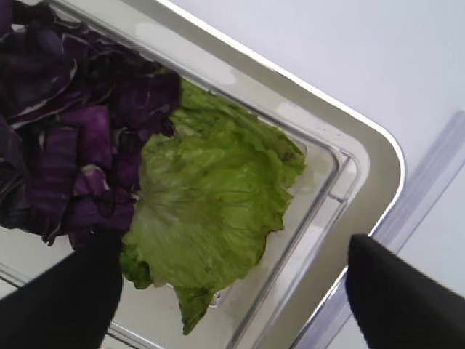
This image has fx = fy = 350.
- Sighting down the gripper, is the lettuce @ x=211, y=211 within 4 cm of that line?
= Yes
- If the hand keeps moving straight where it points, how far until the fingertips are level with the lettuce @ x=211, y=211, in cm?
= 6.2
